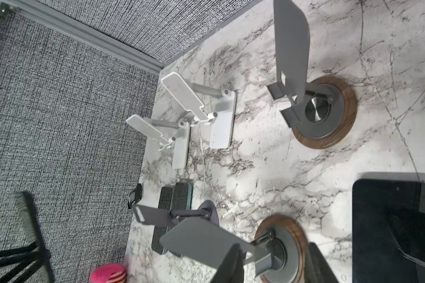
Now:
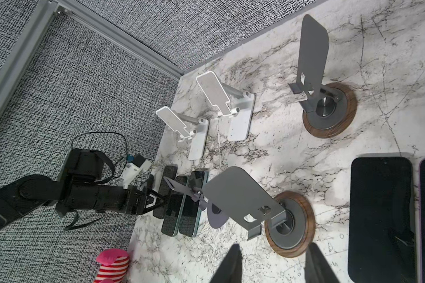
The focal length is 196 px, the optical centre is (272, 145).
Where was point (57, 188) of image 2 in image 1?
moved
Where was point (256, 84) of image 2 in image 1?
[237, 78]
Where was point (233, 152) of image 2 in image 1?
[217, 161]
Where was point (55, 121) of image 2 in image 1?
[22, 138]
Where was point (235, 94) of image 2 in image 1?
[213, 94]
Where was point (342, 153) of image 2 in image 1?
[340, 169]
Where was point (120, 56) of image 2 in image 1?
[87, 54]
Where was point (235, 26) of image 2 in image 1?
[209, 8]
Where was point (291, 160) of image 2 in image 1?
[280, 174]
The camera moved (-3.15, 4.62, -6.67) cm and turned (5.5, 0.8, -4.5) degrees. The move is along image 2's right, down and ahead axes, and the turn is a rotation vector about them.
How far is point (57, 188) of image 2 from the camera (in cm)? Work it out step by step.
Same point in image 1: it moved, so can't triangulate
Estimated depth ≈ 39.7 cm
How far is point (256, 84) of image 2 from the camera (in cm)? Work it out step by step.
Same point in image 1: (237, 78)
Lens distortion: small, but non-square pixels can throw off triangulation
Estimated depth ≈ 50.1 cm
